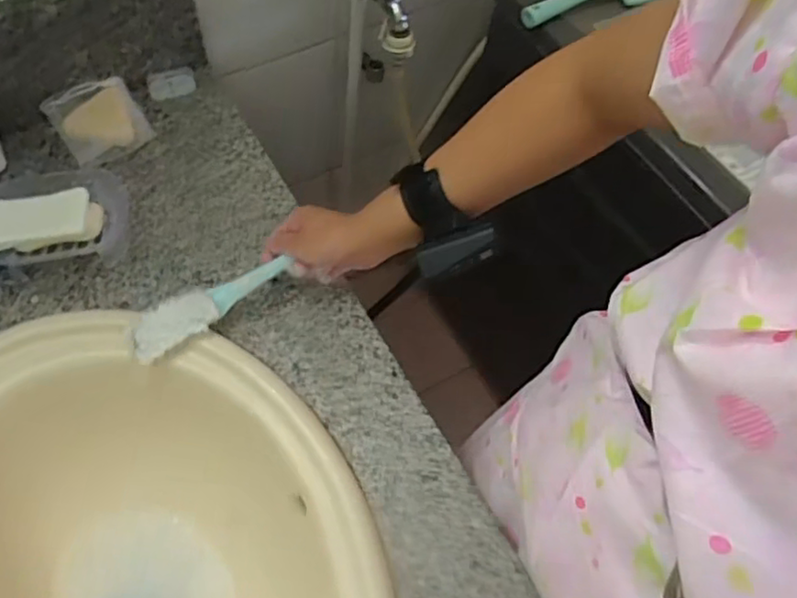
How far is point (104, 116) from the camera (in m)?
0.740
